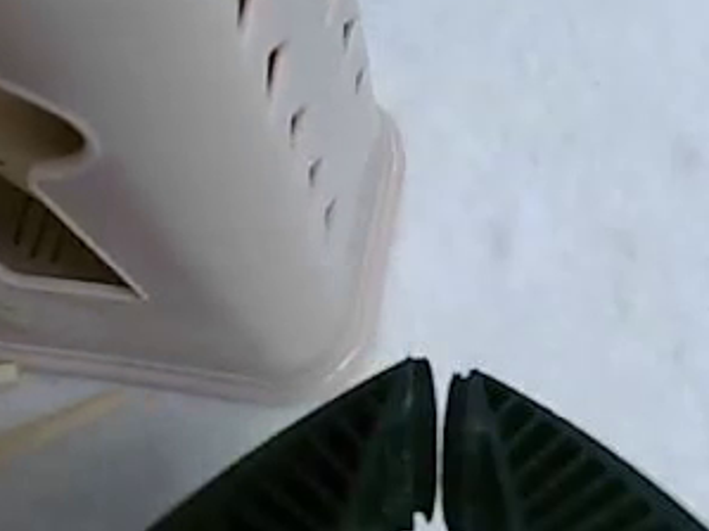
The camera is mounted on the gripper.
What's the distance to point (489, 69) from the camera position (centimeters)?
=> 24.4
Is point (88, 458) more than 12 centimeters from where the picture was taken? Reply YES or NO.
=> YES
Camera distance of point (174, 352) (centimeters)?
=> 21.0
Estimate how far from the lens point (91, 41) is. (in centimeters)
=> 10.3
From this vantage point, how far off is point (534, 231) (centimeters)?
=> 22.9
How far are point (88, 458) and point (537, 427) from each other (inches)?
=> 4.9
